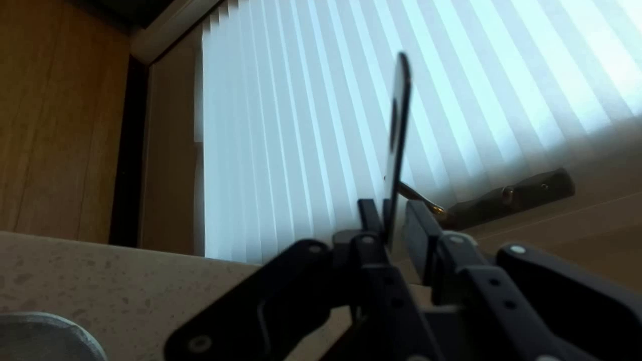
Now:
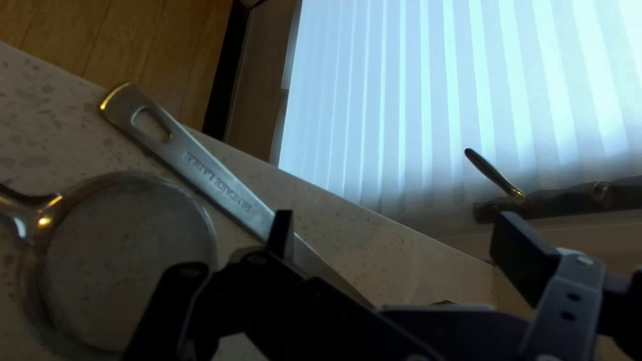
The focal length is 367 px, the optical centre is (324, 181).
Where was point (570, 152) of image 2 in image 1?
[475, 164]
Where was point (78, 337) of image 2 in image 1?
moved
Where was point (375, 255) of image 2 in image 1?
hidden
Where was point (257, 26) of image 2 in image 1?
[159, 82]
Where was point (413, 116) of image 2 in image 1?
[330, 151]
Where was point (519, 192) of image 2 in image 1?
[440, 209]
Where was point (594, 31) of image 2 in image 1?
[470, 54]
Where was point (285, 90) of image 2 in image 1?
[199, 143]
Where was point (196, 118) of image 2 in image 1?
[105, 186]
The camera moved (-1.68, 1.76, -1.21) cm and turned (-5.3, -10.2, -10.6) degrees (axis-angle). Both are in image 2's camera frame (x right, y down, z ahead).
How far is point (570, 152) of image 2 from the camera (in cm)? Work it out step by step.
Same point in image 1: (475, 164)
Lens distortion: small
With the camera's turn undone = (475, 164) rotated by (5.3, 10.2, 10.6) degrees = (563, 164)
Disparity in y = 164 - 152 = 12 px
Pixels from centre = 164 - 181 = -17 px
Depth = (focal length * move down - pixels from centre * move ahead) / disparity = (367 * 1.76 - (-17) * (-1.21)) / 12 = (645.92 - 20.57) / 12 = 625.35 / 12 = 52.1 cm
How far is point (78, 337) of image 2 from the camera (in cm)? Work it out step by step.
Same point in image 1: it moved, so can't triangulate
Estimated depth ~ 13.3 cm
